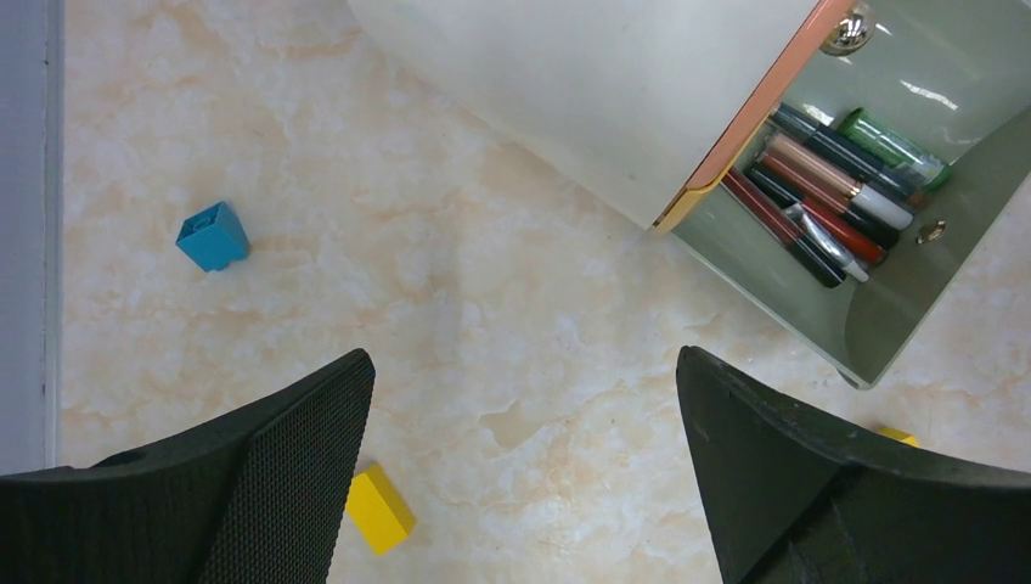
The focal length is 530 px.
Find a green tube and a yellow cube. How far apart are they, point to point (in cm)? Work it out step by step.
Green tube: at (903, 155), depth: about 32.2 cm
Yellow cube: at (377, 510), depth: about 33.5 cm
Difference in the image plane: about 39.8 cm
Depth difference = 33.5 - 32.2 = 1.3 cm
Straight-line distance = sqrt(difference in the image plane^2 + depth difference^2) = sqrt(39.8^2 + 1.3^2) = 39.8 cm
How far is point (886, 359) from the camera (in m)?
0.271
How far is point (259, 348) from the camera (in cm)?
36.9
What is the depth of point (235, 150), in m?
0.378
